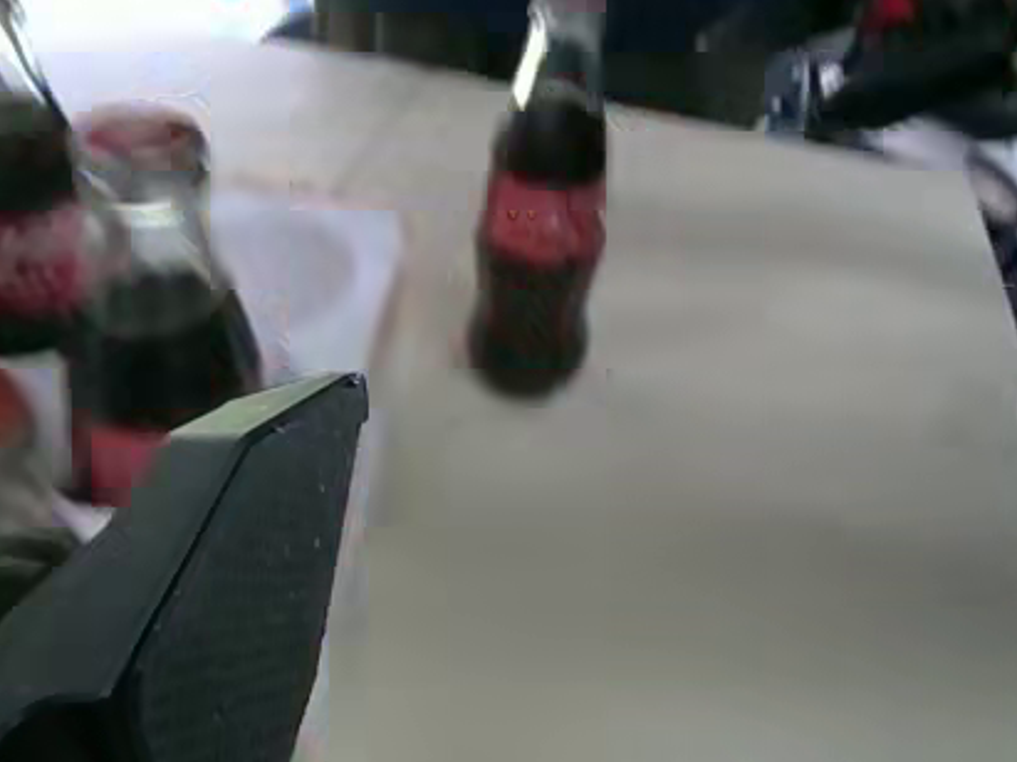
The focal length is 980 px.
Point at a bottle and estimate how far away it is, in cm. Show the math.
Position in the image: (543, 231)
Edges: (490, 176), (603, 195)
Apparent size = √((603 - 490)² + (195 - 176)²) = 115 px
Physical size ≈ 4.5 cm
Depth = focal length × physical size / apparent size = 980 × 4.5 / 115 = 38.3 cm
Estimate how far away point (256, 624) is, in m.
0.073
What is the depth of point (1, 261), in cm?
30.2
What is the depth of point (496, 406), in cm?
42.7
